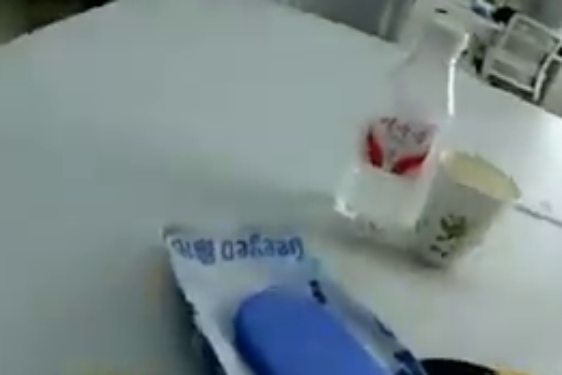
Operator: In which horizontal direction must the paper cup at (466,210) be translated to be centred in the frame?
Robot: left
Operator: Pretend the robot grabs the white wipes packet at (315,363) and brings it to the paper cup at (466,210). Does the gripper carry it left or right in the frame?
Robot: right
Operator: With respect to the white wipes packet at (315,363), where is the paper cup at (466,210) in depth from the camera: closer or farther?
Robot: farther
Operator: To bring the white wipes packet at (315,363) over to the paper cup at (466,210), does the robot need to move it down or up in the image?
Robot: up
